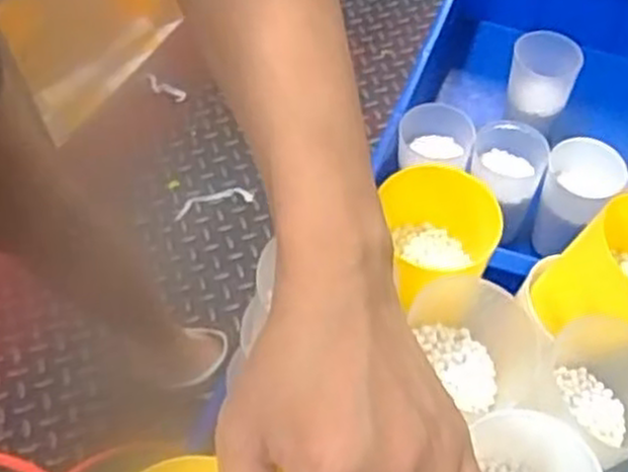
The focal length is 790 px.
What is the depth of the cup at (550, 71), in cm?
73.6
